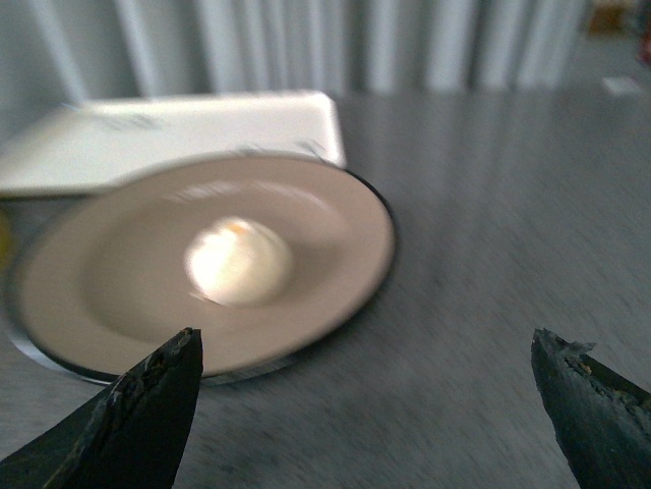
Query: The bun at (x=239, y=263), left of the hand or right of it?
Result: left
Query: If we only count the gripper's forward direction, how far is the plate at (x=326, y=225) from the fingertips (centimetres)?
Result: 16.9 centimetres
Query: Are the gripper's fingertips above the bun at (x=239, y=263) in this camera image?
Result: no
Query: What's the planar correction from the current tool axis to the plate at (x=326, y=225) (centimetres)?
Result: left by 0.9 centimetres and down by 5.3 centimetres
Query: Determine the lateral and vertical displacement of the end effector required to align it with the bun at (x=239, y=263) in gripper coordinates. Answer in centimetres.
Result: left by 5.4 centimetres and down by 4.5 centimetres
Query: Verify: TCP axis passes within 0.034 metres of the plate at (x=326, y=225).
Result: no
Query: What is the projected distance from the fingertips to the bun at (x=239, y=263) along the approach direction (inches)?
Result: 4.2 inches
